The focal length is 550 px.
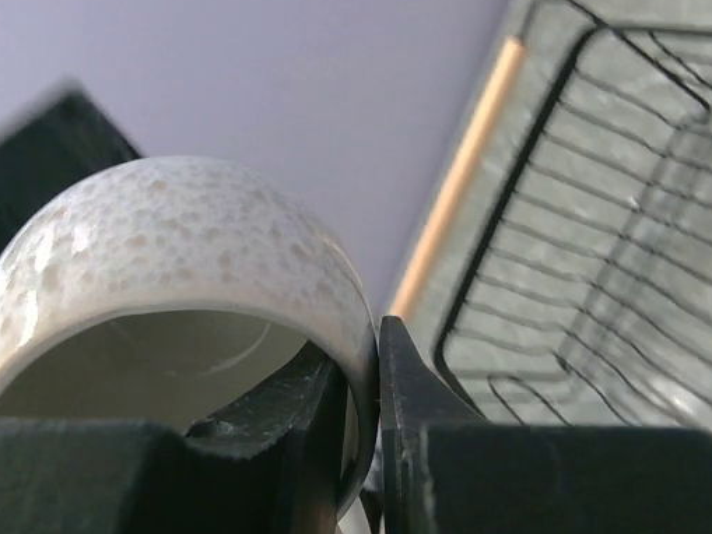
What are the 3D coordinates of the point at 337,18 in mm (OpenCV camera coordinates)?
(-24, -327, 716)

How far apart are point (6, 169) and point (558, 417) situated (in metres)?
0.504

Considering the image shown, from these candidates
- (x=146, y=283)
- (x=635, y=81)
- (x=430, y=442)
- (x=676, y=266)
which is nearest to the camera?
(x=430, y=442)

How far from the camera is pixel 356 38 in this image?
2.409ft

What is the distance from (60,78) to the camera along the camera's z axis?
0.642 metres

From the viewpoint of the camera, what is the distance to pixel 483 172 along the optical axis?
0.725 metres

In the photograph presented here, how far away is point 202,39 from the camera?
0.674m

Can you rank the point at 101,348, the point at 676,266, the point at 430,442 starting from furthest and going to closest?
the point at 676,266, the point at 101,348, the point at 430,442

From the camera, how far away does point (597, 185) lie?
553 mm

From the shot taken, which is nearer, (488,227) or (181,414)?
(181,414)

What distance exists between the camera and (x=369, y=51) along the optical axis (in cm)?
74.8

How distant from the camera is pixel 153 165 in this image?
0.118m

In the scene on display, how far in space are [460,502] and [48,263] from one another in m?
0.095

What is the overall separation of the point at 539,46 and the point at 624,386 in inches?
16.80

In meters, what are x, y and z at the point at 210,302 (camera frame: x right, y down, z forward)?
(-0.025, 0.006, 0.097)

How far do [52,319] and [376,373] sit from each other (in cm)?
5.6

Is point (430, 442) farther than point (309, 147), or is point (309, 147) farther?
point (309, 147)

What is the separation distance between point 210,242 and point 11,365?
0.129ft

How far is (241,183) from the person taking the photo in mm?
119

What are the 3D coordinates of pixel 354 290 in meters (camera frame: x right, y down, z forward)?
(0.000, 0.005, 0.125)

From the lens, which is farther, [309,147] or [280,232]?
[309,147]

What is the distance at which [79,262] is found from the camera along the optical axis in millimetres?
99

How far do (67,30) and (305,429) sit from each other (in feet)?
2.295
